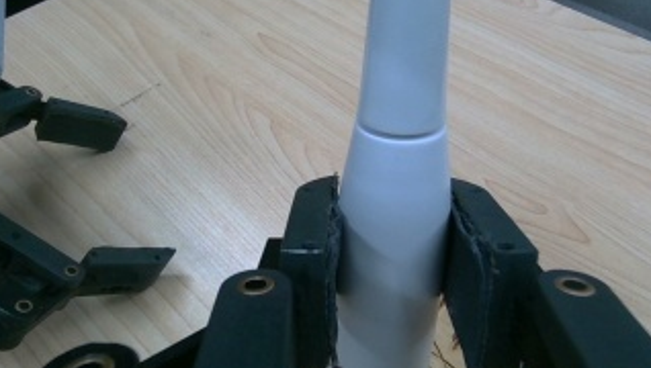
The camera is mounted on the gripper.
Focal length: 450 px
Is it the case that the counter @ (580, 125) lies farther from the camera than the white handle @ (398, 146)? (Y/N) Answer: Y
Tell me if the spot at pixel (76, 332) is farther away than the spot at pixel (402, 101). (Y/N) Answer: Y
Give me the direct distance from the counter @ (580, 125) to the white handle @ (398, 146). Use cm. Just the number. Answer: 23.8
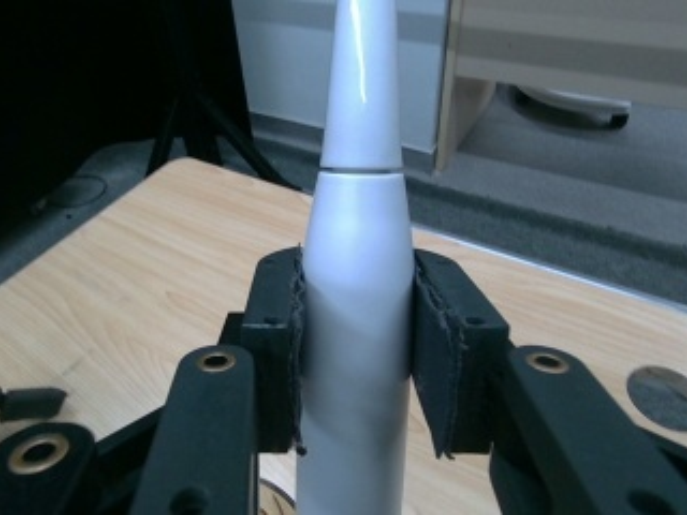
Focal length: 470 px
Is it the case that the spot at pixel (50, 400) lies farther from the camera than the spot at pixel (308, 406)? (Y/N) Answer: Y
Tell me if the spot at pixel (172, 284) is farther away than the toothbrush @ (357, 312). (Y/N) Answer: Y
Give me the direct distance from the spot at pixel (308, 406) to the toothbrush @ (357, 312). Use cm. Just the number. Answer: 2.4
